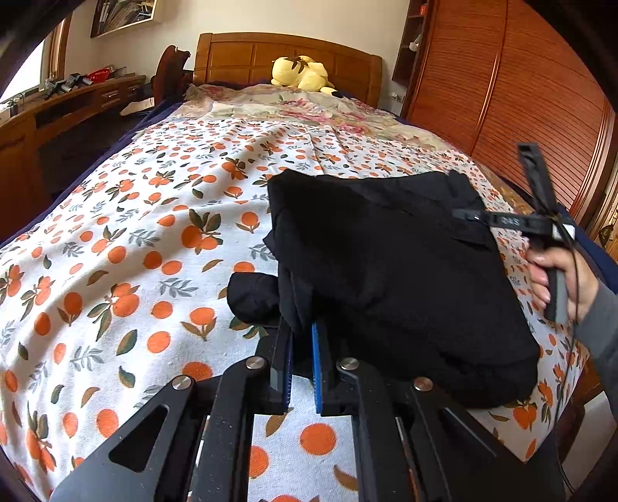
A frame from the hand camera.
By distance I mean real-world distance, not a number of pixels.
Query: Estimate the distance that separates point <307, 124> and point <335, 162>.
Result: Roughly 333 millimeters
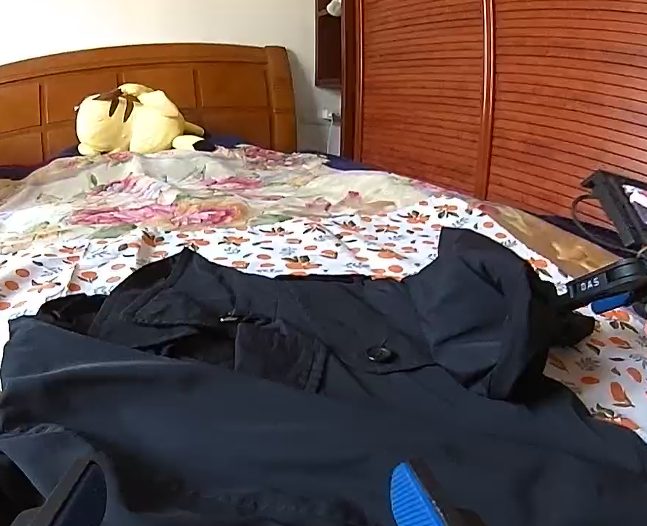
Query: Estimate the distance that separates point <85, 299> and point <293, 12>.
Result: Roughly 1844 millimeters
